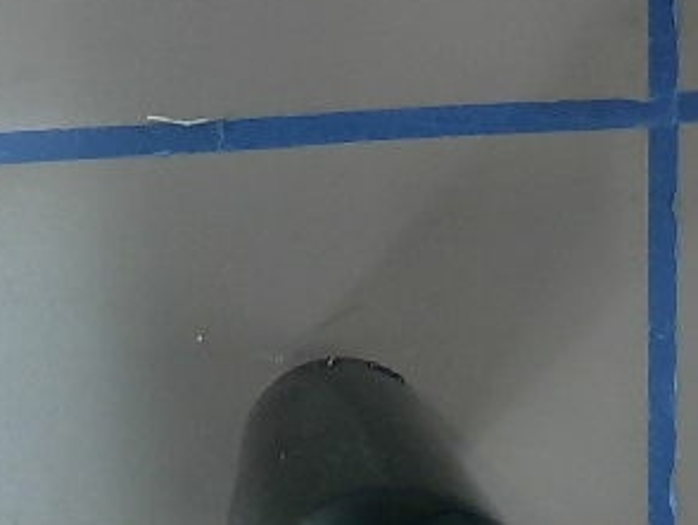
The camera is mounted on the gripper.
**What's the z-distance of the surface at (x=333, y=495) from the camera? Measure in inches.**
Approximately 9.1 in.

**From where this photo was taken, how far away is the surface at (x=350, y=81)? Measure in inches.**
It's roughly 13.7 in from the lens.

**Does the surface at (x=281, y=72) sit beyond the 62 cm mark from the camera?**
no

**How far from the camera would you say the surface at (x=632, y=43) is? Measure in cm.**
Estimated at 35.3 cm.

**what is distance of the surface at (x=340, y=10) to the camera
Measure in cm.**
About 34.4 cm from the camera.

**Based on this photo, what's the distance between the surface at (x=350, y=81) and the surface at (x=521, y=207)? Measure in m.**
~0.069 m

